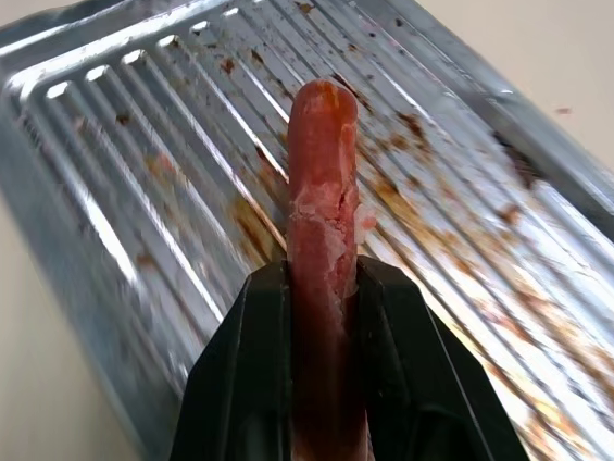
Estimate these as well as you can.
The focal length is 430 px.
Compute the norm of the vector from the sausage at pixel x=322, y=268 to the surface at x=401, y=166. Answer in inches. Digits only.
2.6
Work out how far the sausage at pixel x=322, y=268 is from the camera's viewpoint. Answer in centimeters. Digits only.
8.3
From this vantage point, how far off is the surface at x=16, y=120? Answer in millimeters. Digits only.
133
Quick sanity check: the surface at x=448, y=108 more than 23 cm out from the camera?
No.
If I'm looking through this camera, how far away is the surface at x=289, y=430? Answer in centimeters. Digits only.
5.8
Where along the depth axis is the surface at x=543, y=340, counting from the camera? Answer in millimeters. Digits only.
117
